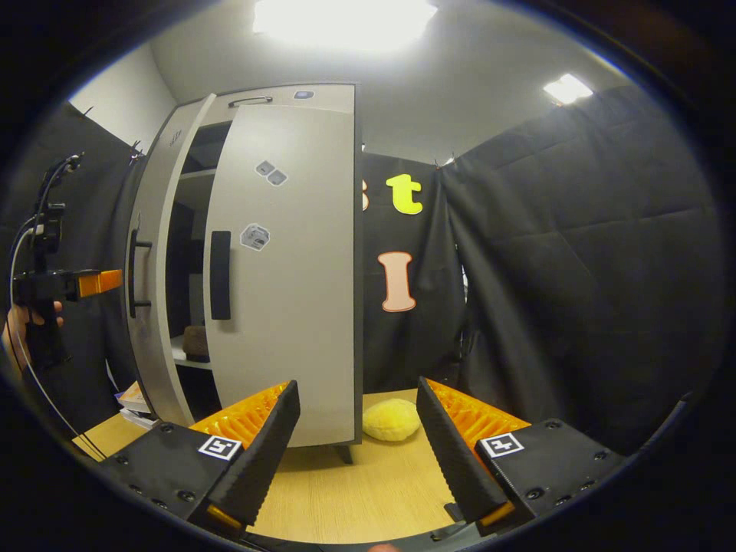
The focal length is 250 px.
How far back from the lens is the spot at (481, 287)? About 1123 millimeters.
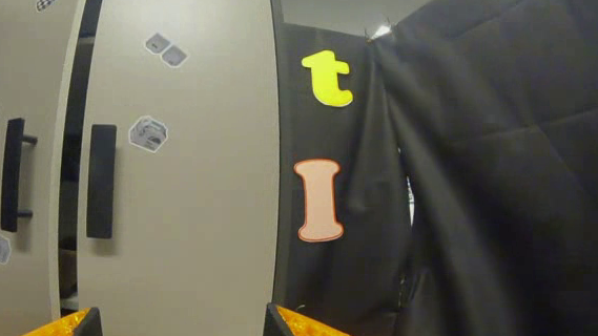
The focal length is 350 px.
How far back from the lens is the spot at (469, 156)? About 1019 millimeters.
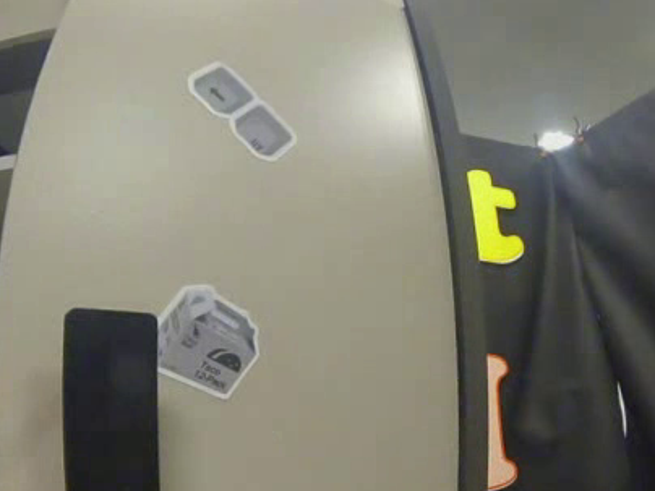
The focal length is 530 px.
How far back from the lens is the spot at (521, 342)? About 1215 millimeters.
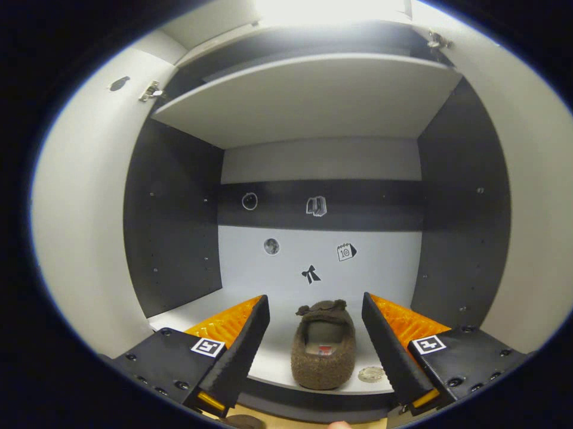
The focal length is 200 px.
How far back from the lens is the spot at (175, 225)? About 349 millimeters.
